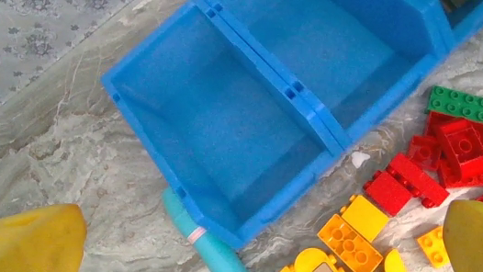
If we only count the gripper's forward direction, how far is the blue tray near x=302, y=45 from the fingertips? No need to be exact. about 40 cm
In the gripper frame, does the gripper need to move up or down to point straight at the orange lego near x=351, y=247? down
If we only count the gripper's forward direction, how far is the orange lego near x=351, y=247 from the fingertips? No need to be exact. about 20 cm
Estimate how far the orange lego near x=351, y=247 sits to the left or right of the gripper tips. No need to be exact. 10 cm right
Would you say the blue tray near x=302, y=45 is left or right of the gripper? right
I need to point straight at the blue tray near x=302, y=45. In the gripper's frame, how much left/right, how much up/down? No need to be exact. 6 cm right / 9 cm down
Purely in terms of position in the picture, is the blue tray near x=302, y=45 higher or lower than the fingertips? higher
